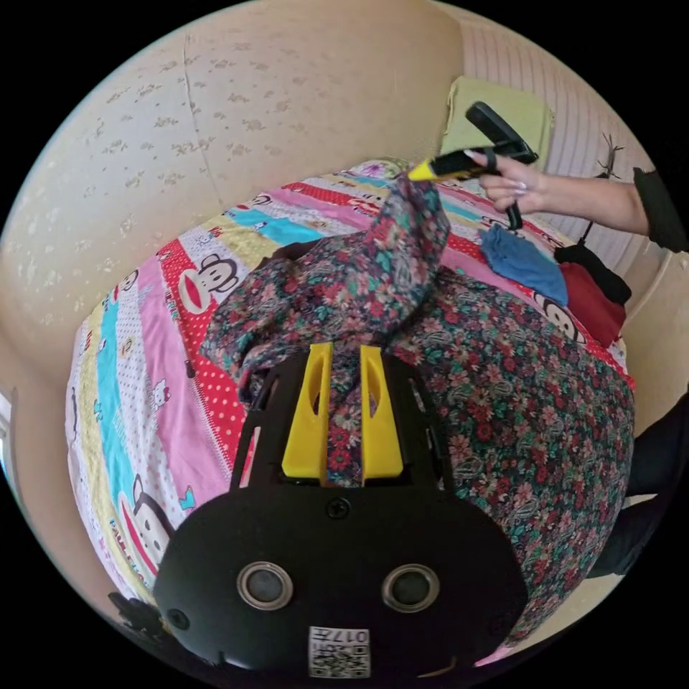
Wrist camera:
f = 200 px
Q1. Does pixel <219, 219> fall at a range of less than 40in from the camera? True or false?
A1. True

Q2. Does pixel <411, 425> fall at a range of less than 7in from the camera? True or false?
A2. True

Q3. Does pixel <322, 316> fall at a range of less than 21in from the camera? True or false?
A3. True

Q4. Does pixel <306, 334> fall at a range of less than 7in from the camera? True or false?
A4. False

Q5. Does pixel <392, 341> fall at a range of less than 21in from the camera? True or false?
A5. True

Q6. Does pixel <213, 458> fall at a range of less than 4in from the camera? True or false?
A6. False

